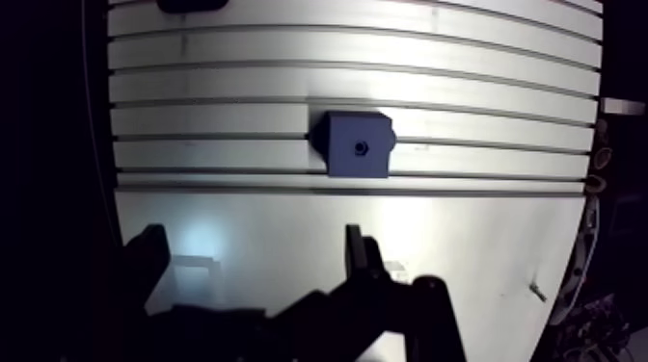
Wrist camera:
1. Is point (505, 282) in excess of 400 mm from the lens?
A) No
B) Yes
B
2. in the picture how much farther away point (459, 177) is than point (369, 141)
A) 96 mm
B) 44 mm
A
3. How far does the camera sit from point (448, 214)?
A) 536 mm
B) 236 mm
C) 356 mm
A
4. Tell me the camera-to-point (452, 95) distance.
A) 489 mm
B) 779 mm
A
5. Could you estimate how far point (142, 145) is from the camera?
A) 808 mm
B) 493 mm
B
